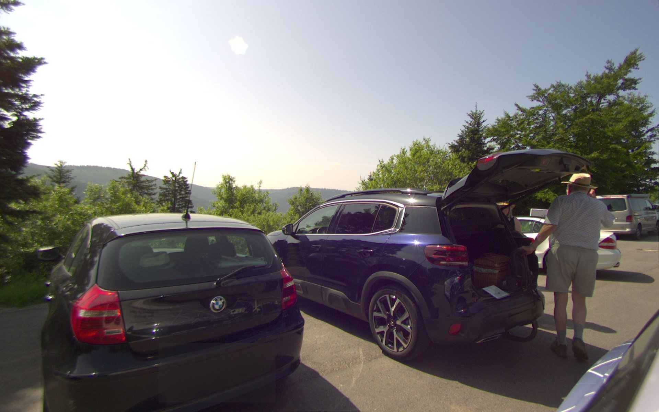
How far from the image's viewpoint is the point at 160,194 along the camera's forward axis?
56845 millimetres

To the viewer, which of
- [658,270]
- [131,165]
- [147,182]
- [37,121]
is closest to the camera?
[658,270]

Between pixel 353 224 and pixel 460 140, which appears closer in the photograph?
pixel 353 224

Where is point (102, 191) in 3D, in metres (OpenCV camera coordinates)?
(-11.24, -0.54, 17.20)

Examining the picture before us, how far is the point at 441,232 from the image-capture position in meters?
3.21

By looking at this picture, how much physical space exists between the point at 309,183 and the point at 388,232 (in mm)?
30675

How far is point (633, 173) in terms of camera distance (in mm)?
23729

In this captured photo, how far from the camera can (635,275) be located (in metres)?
7.25

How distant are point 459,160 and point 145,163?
51.4m

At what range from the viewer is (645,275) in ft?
24.2

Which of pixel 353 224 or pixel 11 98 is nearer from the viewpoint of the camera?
pixel 353 224

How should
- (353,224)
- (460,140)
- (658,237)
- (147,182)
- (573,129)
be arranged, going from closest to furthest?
(353,224)
(658,237)
(573,129)
(460,140)
(147,182)

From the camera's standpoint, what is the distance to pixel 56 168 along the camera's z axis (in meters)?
20.7

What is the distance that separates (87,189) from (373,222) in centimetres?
1743

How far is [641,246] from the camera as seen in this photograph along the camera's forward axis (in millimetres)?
12362

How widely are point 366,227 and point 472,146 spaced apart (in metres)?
21.0

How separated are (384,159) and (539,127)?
10298 mm

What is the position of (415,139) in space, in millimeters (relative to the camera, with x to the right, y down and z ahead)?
(6158, -4114, 23222)

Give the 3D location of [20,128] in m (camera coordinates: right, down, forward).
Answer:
(-7.38, -1.71, 8.24)

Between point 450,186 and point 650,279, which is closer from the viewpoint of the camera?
point 450,186

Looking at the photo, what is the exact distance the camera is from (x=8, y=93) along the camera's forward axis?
8652mm

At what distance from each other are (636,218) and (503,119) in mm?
8779

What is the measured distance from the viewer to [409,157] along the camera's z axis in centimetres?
2159
